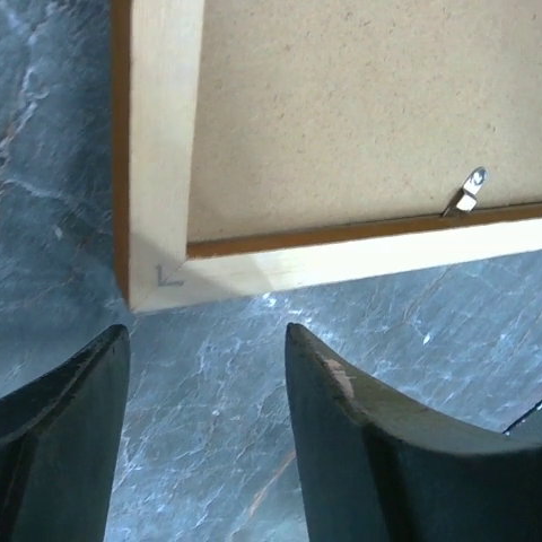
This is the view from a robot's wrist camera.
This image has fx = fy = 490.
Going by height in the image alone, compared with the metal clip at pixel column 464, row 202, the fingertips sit lower.
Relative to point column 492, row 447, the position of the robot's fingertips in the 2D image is higher.
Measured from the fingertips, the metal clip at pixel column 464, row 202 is 10.1 centimetres away.
